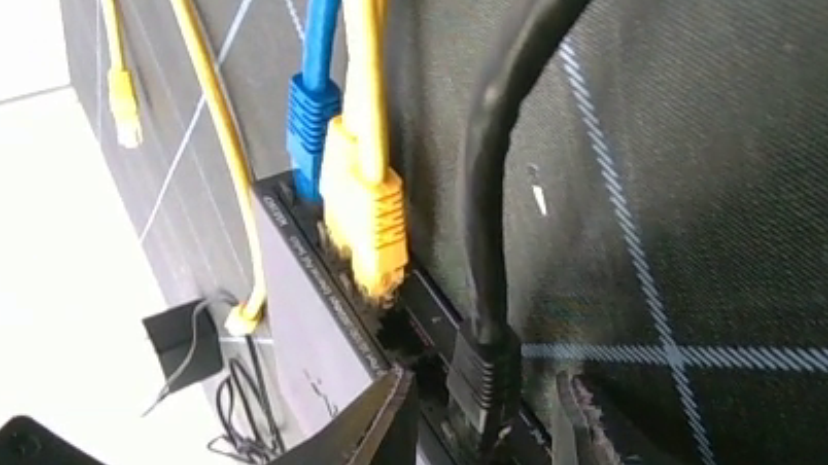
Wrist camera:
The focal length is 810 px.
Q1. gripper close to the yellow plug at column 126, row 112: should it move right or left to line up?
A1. left

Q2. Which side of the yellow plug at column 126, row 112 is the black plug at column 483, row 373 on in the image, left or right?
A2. right

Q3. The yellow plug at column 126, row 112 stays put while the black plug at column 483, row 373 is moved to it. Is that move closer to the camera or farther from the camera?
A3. farther

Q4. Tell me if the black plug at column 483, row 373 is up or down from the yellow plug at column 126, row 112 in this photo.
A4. down

